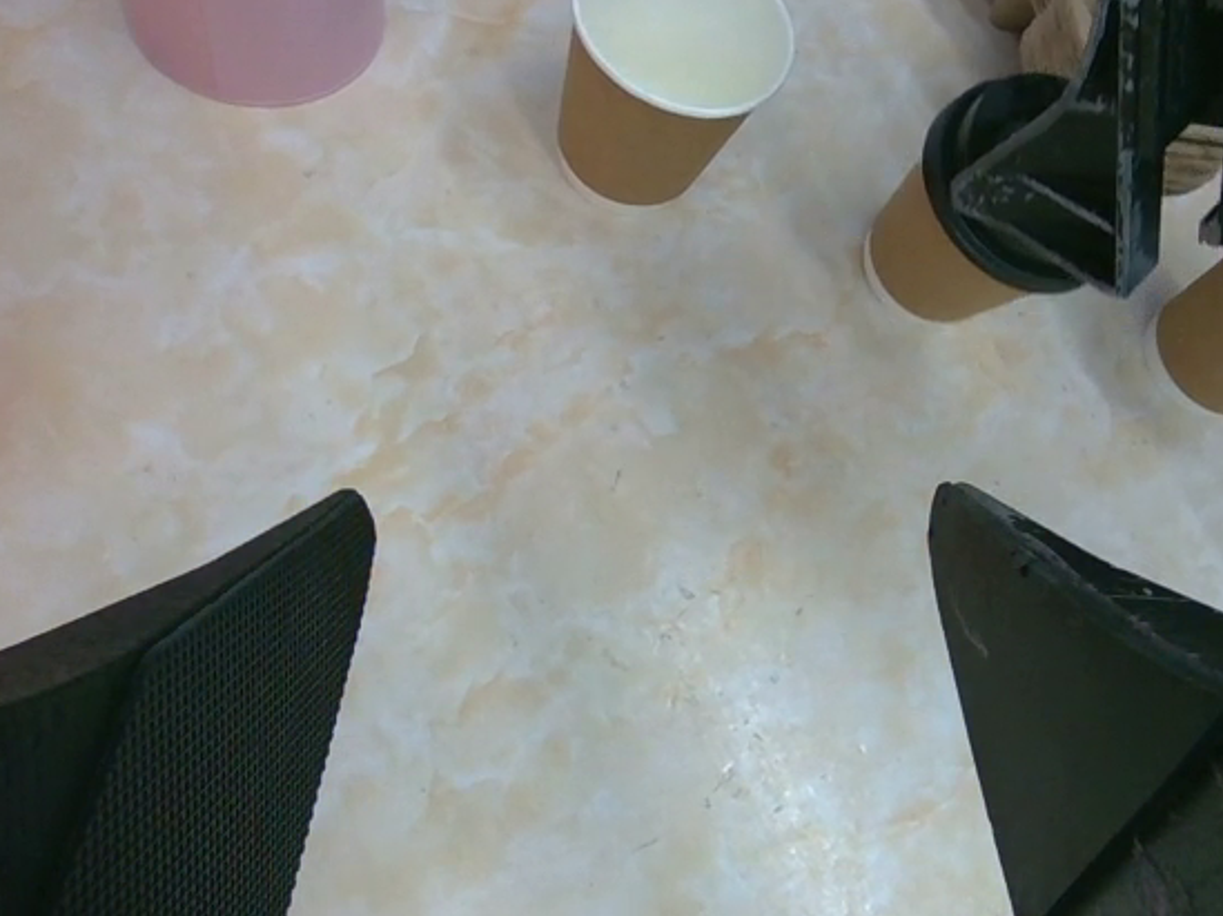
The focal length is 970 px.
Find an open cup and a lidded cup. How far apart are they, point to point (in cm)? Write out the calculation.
Open cup: pixel (673, 61), depth ≈ 41.6 cm
Lidded cup: pixel (938, 250), depth ≈ 39.2 cm
Offset across the image ≈ 13.7 cm
Depth offset = 41.6 − 39.2 = 2.4 cm
Distance = √(offset across the image² + depth offset²) = √(13.7² + 2.4²) = 13.9 cm
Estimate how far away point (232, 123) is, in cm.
39.5
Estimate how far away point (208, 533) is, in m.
0.333
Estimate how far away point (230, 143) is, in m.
0.391
